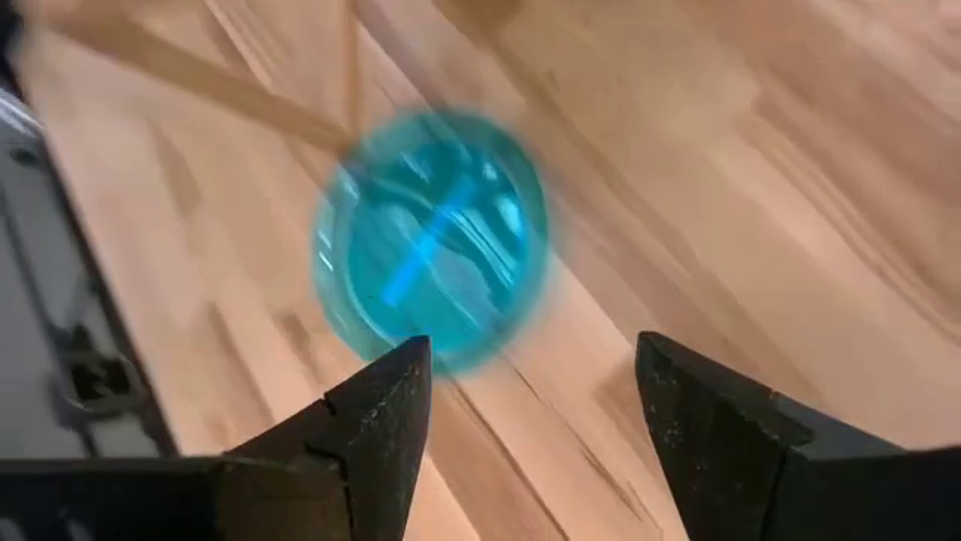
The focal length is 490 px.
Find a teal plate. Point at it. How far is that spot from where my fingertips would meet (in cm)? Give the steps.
Where the fingertips would meet: at (538, 355), depth ≈ 10.9 cm
Teal plate: at (431, 232), depth ≈ 29.8 cm
Ahead = object depth - fingertip depth = 29.8 - 10.9 = 18.9 cm
Right of the fingertips ≈ -4.7 cm
Down from the fingertips ≈ -4.3 cm
Total distance = √(ahead² + right² + down²) = √(18.9² + (-4.7)² + (-4.3)²) = 19.9 cm
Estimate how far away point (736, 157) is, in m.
0.235
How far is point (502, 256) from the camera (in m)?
0.278
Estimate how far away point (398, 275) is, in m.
0.304
